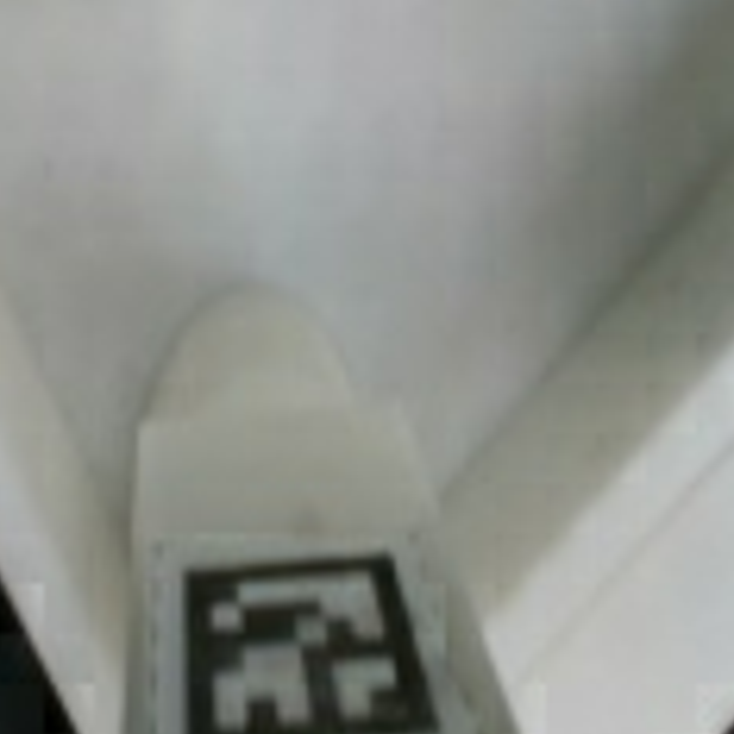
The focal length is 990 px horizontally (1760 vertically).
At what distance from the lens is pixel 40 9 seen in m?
0.132

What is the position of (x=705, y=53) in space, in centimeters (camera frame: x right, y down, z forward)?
(4.9, -2.5, 15.3)

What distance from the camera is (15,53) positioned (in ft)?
0.433

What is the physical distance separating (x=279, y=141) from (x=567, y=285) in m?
0.046

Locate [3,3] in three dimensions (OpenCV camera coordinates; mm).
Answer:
(-49, -28, 131)

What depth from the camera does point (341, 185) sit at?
5.70 inches

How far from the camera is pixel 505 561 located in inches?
5.36

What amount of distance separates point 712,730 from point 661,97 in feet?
0.170

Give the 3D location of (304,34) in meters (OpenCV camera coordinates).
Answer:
(-0.009, -0.026, 0.140)

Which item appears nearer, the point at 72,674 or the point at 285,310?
the point at 72,674

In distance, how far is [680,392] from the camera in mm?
132

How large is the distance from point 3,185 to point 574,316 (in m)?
0.085

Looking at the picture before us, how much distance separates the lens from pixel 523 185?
0.150 meters

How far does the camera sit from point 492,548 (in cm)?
13.9

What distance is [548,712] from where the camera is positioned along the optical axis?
0.133 metres

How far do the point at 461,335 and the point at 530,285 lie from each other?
11mm

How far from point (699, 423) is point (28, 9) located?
0.093m

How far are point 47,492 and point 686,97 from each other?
0.097m

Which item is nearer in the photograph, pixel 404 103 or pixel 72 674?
pixel 72 674

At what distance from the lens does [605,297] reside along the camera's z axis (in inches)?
6.13
